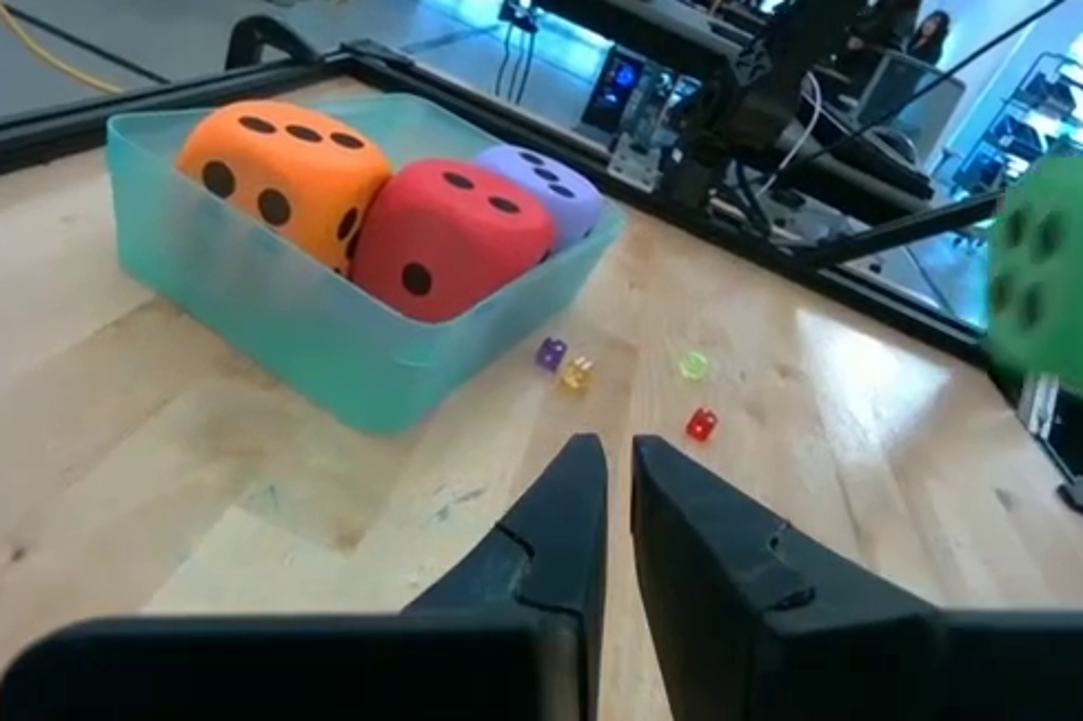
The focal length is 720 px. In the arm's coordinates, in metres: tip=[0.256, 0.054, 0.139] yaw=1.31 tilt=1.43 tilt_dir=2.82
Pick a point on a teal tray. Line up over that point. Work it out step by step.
Teal tray: at (378, 362)
Spot straight below the gripper: below the image
Offset right in the image ≈ -0.044 m
Offset up in the image ≈ 0.166 m
Image right, in the arm's axes = (cos(yaw), sin(yaw)) = (cos(1.31), sin(1.31)) = (0.258, 0.966)
Image up, in the arm's axes = (-sin(yaw), cos(yaw)) = (-0.966, 0.258)
Move = offset right × image right + offset up × image up = -0.044 × (0.258, 0.966) + 0.166 × (-0.966, 0.258) = (-0.172, 0.000) m
Target = tip + move = (0.256, 0.054) + (-0.172, 0.000) = (0.084, 0.054) m
Length of the move = √((-0.172)² + 0.000²) = 0.172 m
Lined up to begin with (within 0.02 m)? 0.172 ≥ 0.02, so no
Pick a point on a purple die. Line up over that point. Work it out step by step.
Purple die: at (551, 351)
Spot straight below the gripper: below the image
Offset right in the image ≈ 0.042 m
Offset up in the image ≈ 0.272 m
Image right, in the arm's axes = (cos(yaw), sin(yaw)) = (cos(1.31), sin(1.31)) = (0.258, 0.966)
Image up, in the arm's axes = (-sin(yaw), cos(yaw)) = (-0.966, 0.258)
Move = offset right × image right + offset up × image up = 0.042 × (0.258, 0.966) + 0.272 × (-0.966, 0.258) = (-0.252, 0.111) m
Target = tip + move = (0.256, 0.054) + (-0.252, 0.111) = (0.004, 0.165) m
Length of the move = √((-0.252)² + 0.111²) = 0.275 m
Lined up to begin with (within 0.02 m)? 0.275 ≥ 0.02, so no
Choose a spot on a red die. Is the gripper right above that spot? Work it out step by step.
Red die: at (458, 229)
Spot straight below the gripper: below the image
Offset right in the image ≈ -0.031 m
Offset up in the image ≈ 0.231 m
Image right, in the arm's axes = (cos(yaw), sin(yaw)) = (cos(1.31), sin(1.31)) = (0.258, 0.966)
Image up, in the arm's axes = (-sin(yaw), cos(yaw)) = (-0.966, 0.258)
Move = offset right × image right + offset up × image up = -0.031 × (0.258, 0.966) + 0.231 × (-0.966, 0.258) = (-0.231, 0.030) m
Target = tip + move = (0.256, 0.054) + (-0.231, 0.030) = (0.025, 0.084) m
Length of the move = √((-0.231)² + 0.030²) = 0.233 m
Lined up (within 0.02 m)? 0.233 ≥ 0.02, so no
